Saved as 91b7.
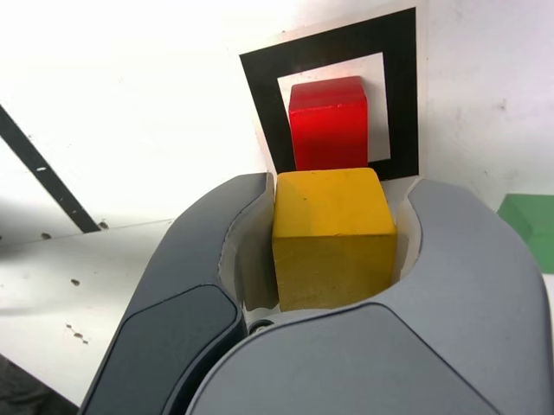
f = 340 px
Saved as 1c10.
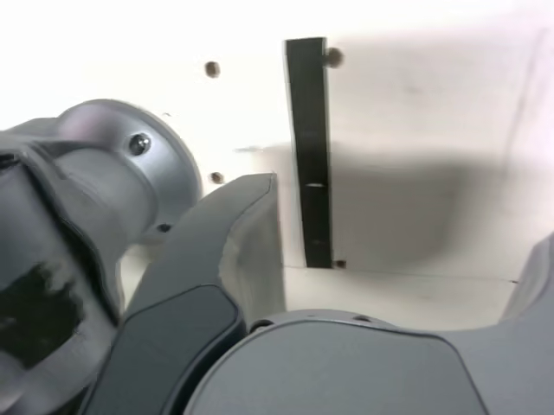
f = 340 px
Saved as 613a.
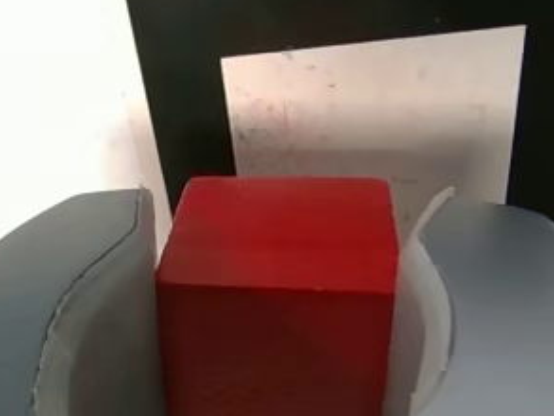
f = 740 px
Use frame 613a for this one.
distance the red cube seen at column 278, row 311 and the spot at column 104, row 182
roughly 85 millimetres
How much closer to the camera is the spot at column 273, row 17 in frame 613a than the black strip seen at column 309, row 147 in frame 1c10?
34 millimetres
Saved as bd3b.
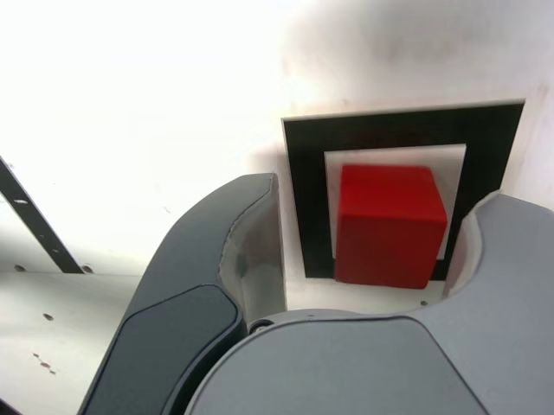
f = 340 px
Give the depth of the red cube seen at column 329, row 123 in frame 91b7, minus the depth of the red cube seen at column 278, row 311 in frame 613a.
63 millimetres
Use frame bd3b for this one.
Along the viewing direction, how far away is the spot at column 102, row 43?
roughly 146 millimetres
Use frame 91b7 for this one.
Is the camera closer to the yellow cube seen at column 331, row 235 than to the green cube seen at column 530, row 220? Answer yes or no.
yes
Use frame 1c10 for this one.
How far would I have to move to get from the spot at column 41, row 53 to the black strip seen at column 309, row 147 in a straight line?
roughly 164 millimetres
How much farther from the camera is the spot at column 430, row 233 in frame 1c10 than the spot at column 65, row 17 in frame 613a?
50 millimetres
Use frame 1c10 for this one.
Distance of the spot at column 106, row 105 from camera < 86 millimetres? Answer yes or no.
no
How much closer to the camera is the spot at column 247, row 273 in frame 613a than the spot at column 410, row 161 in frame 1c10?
72 millimetres
